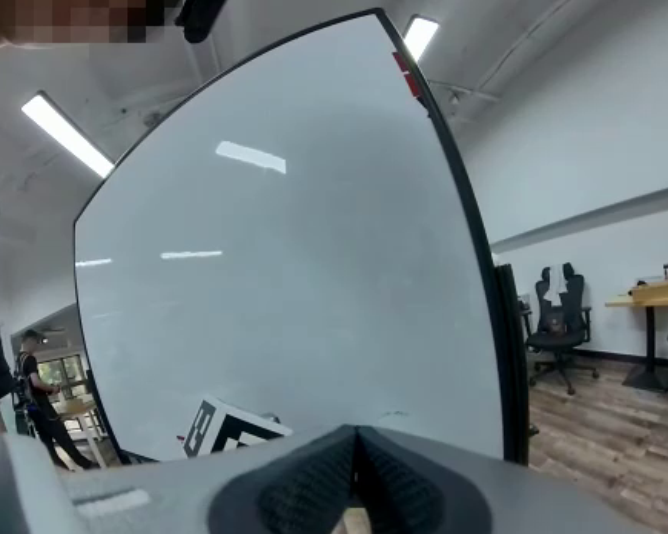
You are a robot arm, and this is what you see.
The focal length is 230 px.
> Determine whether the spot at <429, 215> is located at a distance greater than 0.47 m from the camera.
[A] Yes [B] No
B
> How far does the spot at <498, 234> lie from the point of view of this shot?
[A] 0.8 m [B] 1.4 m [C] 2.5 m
C
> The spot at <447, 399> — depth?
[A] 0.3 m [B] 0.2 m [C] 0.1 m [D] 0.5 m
A
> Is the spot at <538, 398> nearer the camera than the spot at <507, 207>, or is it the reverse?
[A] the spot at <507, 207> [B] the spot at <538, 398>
B
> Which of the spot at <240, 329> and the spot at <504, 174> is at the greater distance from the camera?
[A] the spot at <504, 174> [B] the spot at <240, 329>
A
